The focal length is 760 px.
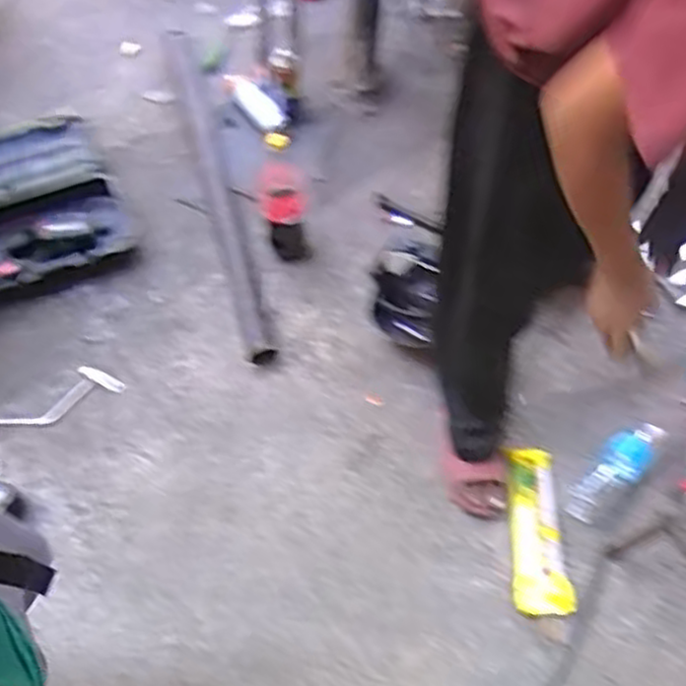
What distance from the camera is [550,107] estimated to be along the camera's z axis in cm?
79.1

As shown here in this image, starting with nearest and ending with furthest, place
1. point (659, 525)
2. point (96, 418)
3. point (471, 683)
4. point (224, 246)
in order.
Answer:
point (471, 683), point (659, 525), point (96, 418), point (224, 246)

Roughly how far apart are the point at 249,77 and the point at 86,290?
0.73 meters

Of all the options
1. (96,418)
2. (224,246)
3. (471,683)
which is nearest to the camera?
(471,683)

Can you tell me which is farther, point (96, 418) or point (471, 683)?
point (96, 418)

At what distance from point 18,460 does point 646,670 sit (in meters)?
1.25

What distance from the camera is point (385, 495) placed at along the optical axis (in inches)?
60.40

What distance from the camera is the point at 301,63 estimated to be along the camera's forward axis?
2066 millimetres

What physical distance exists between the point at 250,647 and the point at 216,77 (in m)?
1.45

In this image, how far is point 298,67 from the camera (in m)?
2.06

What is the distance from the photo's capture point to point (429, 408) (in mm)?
1619

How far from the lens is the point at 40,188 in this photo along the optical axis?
1.90 m

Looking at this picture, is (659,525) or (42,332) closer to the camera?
(659,525)

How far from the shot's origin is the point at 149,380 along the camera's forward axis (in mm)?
1674

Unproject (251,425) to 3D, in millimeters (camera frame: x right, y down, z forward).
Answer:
(-196, 179, 1650)

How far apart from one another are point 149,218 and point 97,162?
0.721 feet

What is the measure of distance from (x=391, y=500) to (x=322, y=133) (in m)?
1.00

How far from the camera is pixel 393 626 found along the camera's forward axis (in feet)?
4.55

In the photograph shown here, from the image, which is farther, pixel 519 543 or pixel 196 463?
pixel 196 463

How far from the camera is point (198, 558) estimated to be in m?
1.46

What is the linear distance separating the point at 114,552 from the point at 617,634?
0.96 m

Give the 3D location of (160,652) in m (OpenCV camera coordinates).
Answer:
(-0.322, 0.548, 1.339)

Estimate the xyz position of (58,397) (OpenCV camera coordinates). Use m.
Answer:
(-0.591, 0.115, 1.612)
